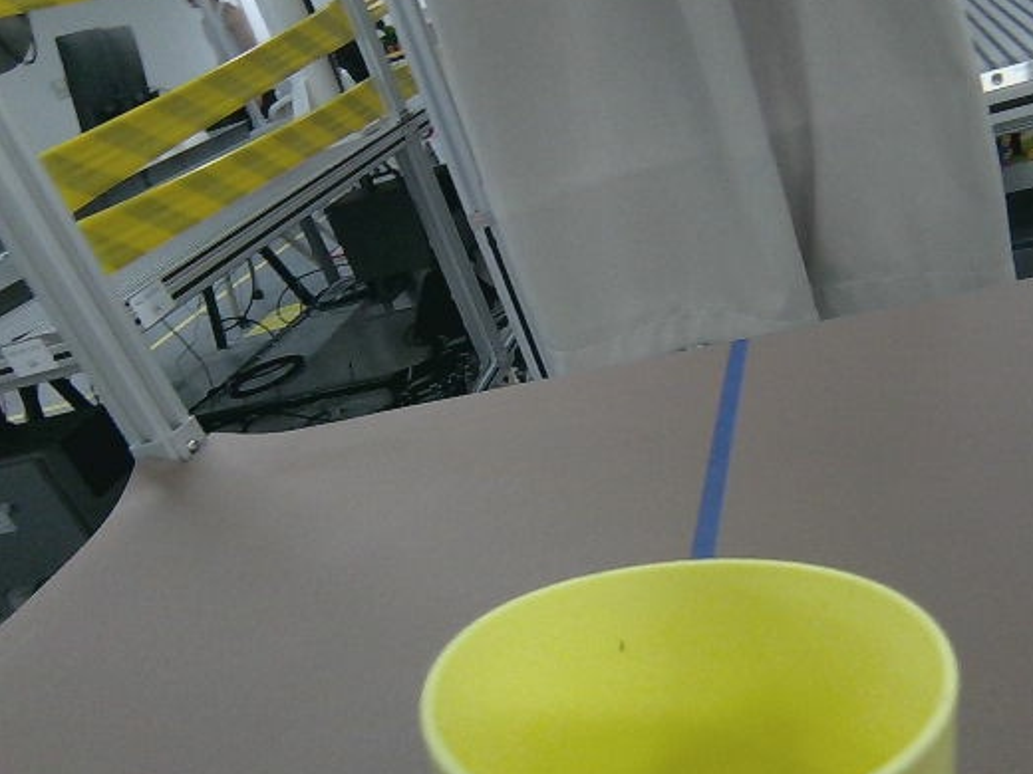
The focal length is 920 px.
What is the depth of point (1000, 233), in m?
0.98
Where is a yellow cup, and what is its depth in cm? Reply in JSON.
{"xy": [684, 717], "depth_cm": 16.6}
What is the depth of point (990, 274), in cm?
100.6
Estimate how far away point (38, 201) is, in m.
0.55
